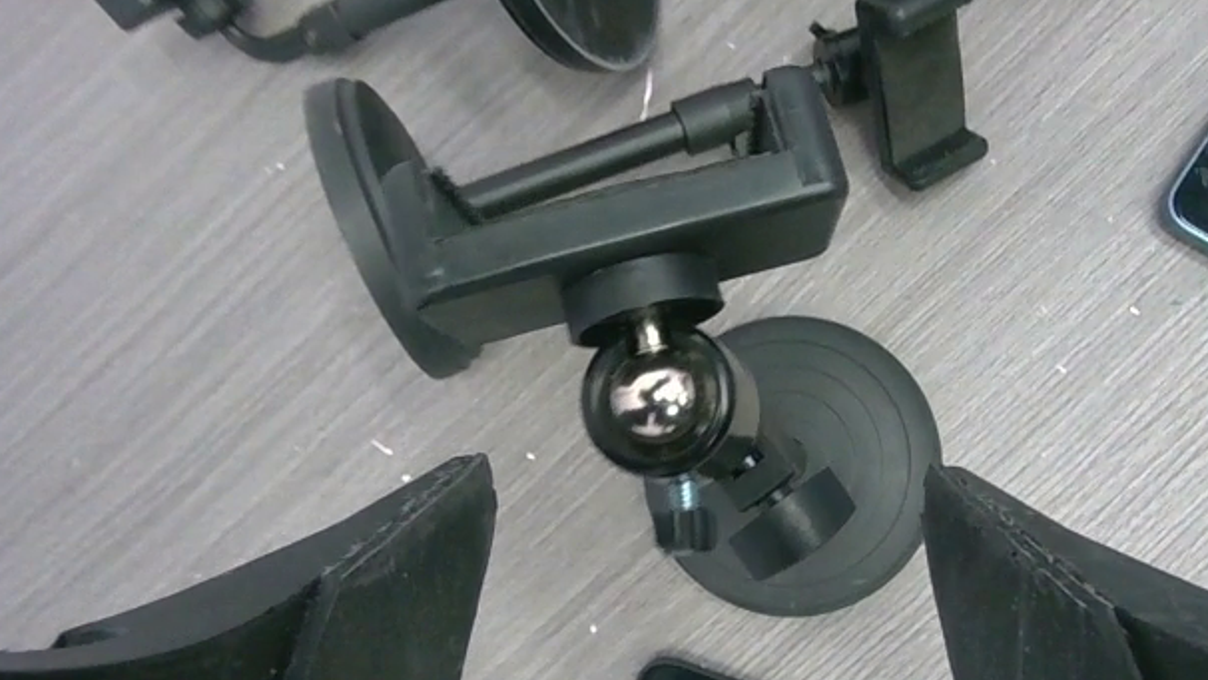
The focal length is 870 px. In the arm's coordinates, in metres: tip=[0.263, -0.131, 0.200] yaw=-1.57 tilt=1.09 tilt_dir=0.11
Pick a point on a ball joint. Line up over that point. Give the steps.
Ball joint: pixel (658, 393)
Spot straight below the gripper: (769, 504)
Gap right in the image ≈ -0.014 m
Gap up in the image ≈ 0.020 m
Image right, in the arm's axes = (cos(yaw), sin(yaw)) = (cos(-1.57), sin(-1.57)) = (0.001, -1.000)
Image up, in the arm's axes = (-sin(yaw), cos(yaw)) = (1.000, 0.001)
Move = gap right × image right + gap up × image up = -0.014 × (0.001, -1.000) + 0.020 × (1.000, 0.001) = (0.020, 0.014) m
Goal = tip + move = (0.263, -0.131) + (0.020, 0.014) = (0.283, -0.117) m
Distance to move = √(0.020² + 0.014²) = 0.024 m
Already lined up (within 0.02 m)? 0.024 ≥ 0.02, so no
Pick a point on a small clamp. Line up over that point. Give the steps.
Small clamp: pixel (921, 68)
Spot straight below the gripper: (769, 504)
Gap right in the image ≈ 0.050 m
Gap up in the image ≈ 0.156 m
Image right, in the arm's axes = (cos(yaw), sin(yaw)) = (cos(-1.57), sin(-1.57)) = (0.001, -1.000)
Image up, in the arm's axes = (-sin(yaw), cos(yaw)) = (1.000, 0.001)
Move = gap right × image right + gap up × image up = 0.050 × (0.001, -1.000) + 0.156 × (1.000, 0.001) = (0.156, -0.050) m
Goal = tip + move = (0.263, -0.131) + (0.156, -0.050) = (0.419, -0.181) m
Distance to move = √(0.156² + (-0.050)²) = 0.164 m
Already lined up (within 0.02 m)? 0.164 ≥ 0.02, so no
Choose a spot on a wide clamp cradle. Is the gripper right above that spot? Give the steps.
Wide clamp cradle: pixel (672, 218)
Spot straight below the gripper: (769, 504)
Gap right in the image ≈ -0.007 m
Gap up in the image ≈ 0.051 m
Image right, in the arm's axes = (cos(yaw), sin(yaw)) = (cos(-1.57), sin(-1.57)) = (0.001, -1.000)
Image up, in the arm's axes = (-sin(yaw), cos(yaw)) = (1.000, 0.001)
Move = gap right × image right + gap up × image up = -0.007 × (0.001, -1.000) + 0.051 × (1.000, 0.001) = (0.051, 0.007) m
Goal = tip + move = (0.263, -0.131) + (0.051, 0.007) = (0.314, -0.124) m
Distance to move = √(0.051² + 0.007²) = 0.051 m
Lined up (within 0.02 m)? 0.051 ≥ 0.02, so no
